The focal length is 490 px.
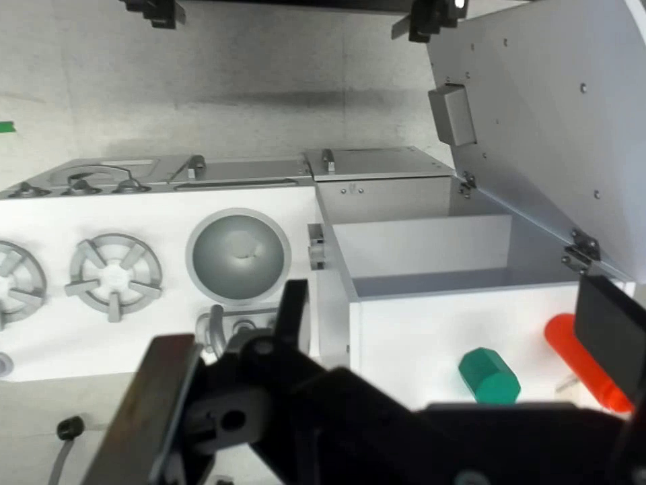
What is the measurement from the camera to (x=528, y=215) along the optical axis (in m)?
0.620

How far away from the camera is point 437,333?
430 mm

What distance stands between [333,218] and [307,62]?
48.6cm

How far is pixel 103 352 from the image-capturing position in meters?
0.825

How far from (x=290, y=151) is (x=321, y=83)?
17.7cm

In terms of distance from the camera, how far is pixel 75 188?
0.792 metres

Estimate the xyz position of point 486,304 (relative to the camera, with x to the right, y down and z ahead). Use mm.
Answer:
(144, 54, 427)

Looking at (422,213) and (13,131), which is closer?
(422,213)

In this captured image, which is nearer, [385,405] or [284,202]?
[385,405]

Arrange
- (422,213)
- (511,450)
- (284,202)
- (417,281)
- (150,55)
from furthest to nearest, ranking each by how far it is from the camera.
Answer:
(150,55) > (422,213) > (284,202) > (417,281) > (511,450)

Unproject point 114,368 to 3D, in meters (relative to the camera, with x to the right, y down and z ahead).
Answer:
(-0.340, 0.208, 0.836)

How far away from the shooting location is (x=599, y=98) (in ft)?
1.308

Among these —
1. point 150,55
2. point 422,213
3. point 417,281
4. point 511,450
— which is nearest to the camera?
point 511,450

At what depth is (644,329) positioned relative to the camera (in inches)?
4.82

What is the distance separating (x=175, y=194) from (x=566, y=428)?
72.3cm

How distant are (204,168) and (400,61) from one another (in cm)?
54.9

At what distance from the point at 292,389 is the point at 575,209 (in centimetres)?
48.5

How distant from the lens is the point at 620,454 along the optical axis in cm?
7.4

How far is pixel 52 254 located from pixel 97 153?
0.497m

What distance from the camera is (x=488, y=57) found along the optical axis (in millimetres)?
593

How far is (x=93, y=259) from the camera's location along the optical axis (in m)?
0.761

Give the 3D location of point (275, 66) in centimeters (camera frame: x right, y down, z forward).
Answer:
(-10.8, -40.5, 114.7)
